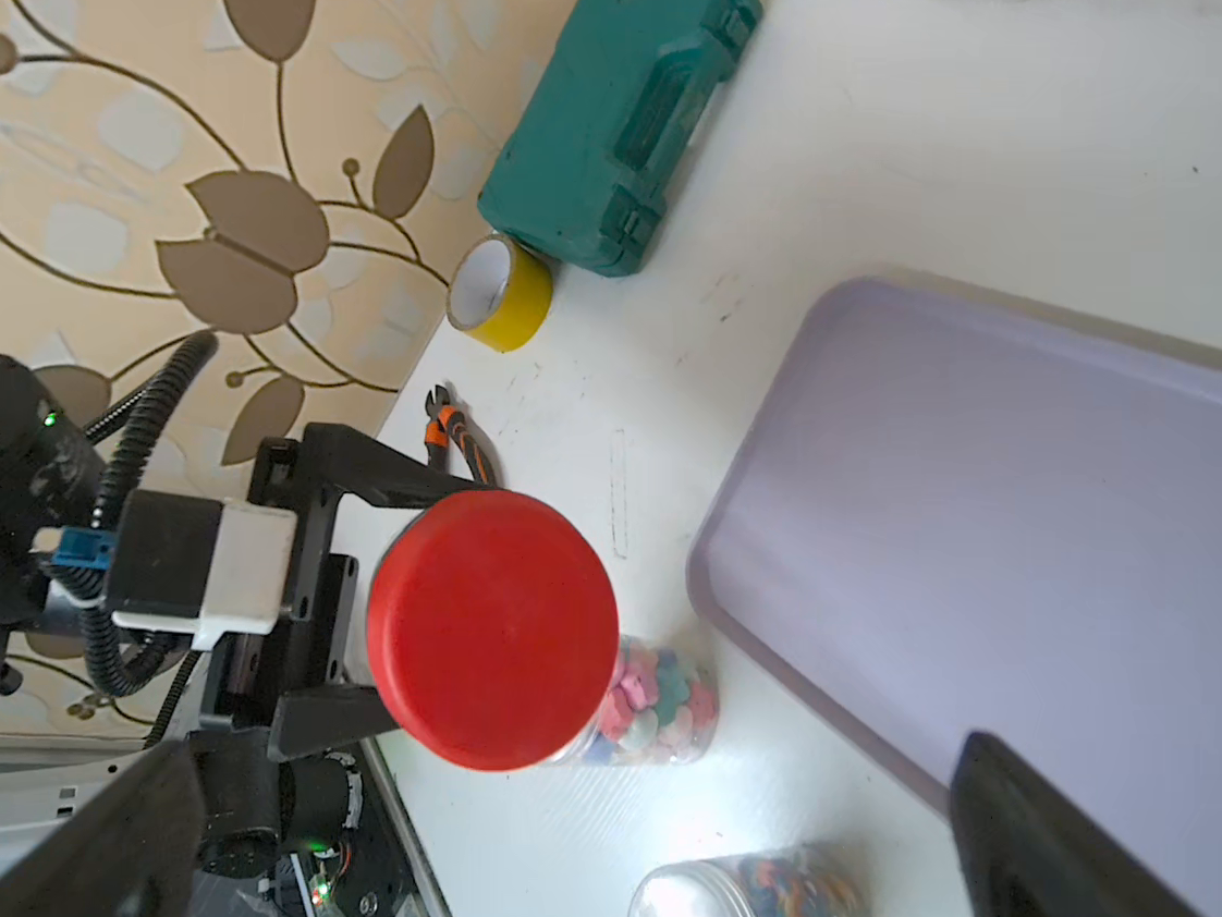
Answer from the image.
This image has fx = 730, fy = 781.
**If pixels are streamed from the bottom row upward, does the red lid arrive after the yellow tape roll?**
no

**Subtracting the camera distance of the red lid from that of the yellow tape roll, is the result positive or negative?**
positive

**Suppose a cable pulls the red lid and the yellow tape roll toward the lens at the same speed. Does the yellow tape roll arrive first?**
no

